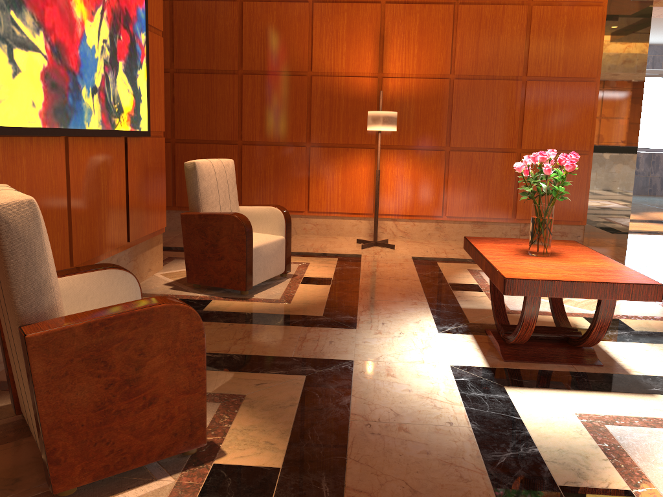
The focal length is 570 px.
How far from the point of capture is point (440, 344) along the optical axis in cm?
330

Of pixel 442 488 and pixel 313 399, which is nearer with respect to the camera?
pixel 442 488

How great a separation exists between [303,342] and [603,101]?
4.92 m

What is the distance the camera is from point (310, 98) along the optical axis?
6.58 m

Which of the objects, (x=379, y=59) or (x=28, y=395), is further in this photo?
(x=379, y=59)

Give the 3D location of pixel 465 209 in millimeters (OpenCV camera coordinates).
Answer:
(1554, -180, 6638)

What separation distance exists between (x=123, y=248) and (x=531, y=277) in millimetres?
2797

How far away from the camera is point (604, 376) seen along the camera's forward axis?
2914mm

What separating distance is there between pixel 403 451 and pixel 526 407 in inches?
28.0

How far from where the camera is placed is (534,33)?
6.30 m

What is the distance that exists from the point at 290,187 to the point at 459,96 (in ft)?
7.18

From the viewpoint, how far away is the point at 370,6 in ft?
20.9

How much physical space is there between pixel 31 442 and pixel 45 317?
688 millimetres

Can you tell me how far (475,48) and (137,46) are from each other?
3.85 meters

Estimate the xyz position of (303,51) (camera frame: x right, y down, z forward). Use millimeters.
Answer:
(-319, -1971, 6493)

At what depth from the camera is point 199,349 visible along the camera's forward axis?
2.01m

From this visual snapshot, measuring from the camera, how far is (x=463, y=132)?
6509 millimetres

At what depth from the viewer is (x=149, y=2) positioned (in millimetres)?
4344

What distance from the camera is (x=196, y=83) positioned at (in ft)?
21.7

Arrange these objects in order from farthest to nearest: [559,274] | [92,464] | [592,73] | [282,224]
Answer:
[592,73], [282,224], [559,274], [92,464]

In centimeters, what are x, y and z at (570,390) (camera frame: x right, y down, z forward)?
(114, 79, 274)

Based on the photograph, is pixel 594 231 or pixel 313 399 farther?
pixel 594 231

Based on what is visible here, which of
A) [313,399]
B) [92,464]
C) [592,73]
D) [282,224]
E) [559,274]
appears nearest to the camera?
[92,464]
